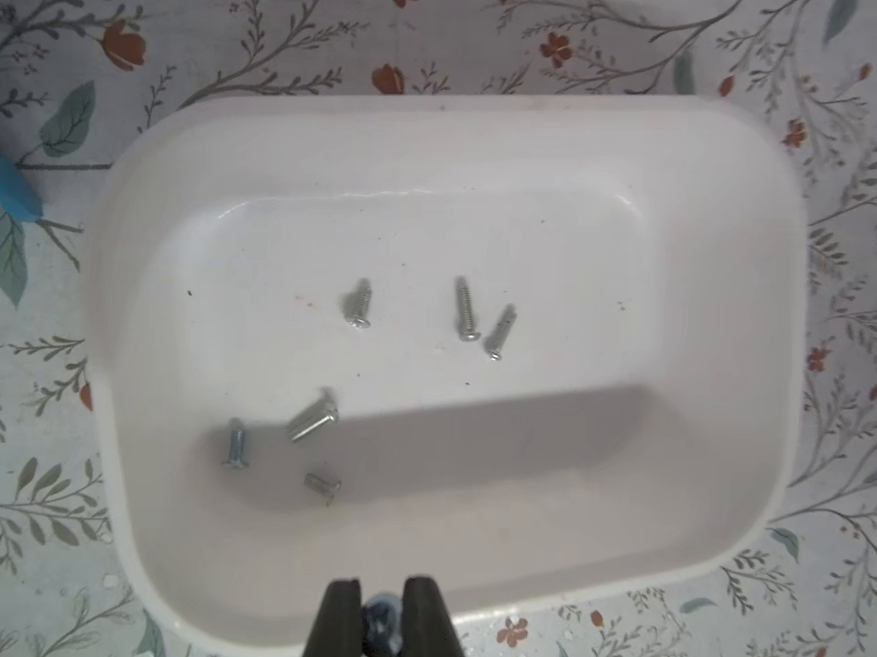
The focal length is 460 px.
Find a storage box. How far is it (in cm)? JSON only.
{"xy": [763, 288], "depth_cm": 18.4}
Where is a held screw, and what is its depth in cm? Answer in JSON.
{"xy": [381, 630], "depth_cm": 7.5}
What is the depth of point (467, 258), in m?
0.204
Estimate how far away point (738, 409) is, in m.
0.197
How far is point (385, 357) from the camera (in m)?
0.203
